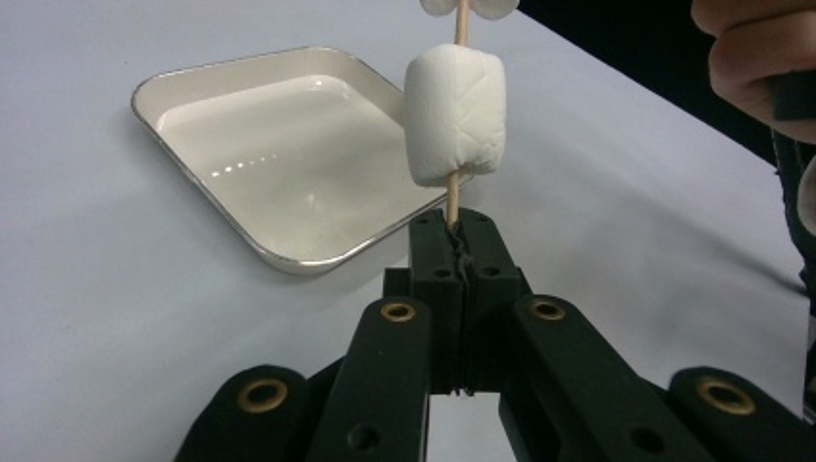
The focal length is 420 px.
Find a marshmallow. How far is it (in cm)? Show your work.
Position in the image: (457, 116)
Opposite edges: (454, 45), (454, 181)
Span in pixels = 181 - 45 = 136 px
Real span ≈ 3.3 cm
Depth = focal length * real span / span in pixels = 420 * 3.3 / 136 = 10.2 cm
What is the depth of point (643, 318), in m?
0.24
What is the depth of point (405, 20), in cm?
40.5
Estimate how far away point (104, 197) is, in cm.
19.0
